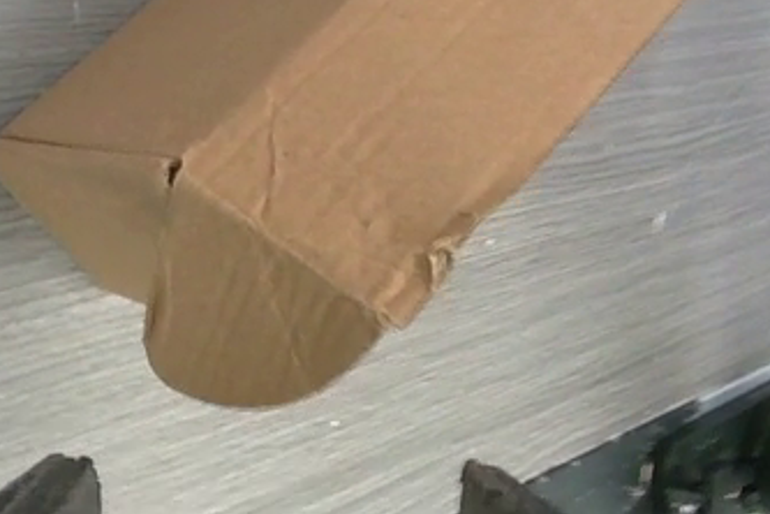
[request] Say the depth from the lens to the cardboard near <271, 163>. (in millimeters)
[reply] roughly 150 millimetres
